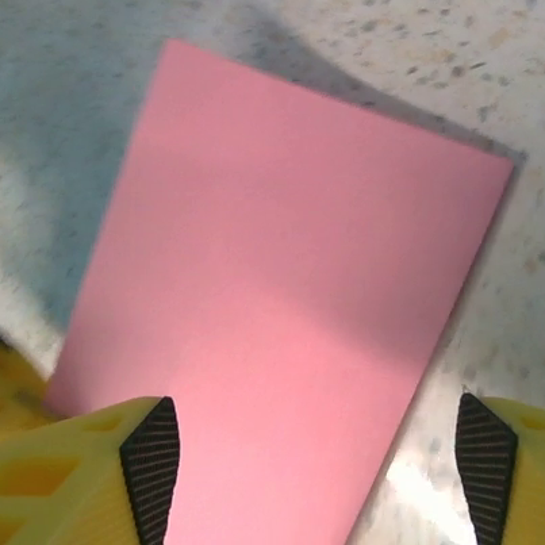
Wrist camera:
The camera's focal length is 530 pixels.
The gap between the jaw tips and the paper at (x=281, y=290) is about 2 in.
